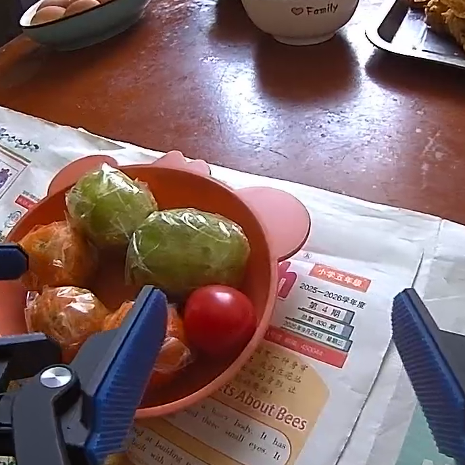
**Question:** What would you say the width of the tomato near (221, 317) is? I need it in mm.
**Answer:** 28 mm

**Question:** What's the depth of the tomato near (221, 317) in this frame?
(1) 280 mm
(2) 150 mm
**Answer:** 2

